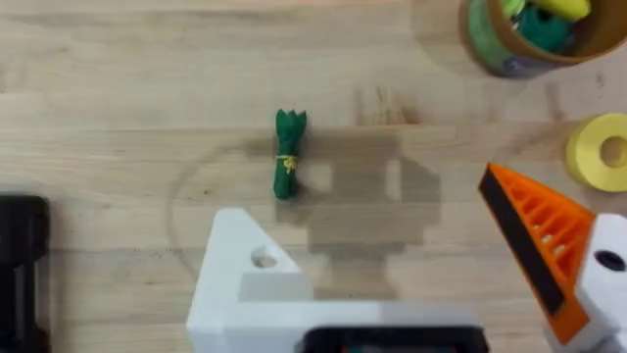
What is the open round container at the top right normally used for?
It is used for holding and storing small items.

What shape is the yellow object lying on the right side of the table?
It is a round ring with a hole in the middle.

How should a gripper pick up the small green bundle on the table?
Grip it gently across its narrow middle, near the yellow tie, so it isn't crushed.

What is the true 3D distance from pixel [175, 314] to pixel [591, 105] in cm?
55 cm.

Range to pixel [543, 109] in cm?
43 cm.

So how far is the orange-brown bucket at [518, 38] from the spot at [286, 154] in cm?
26 cm.

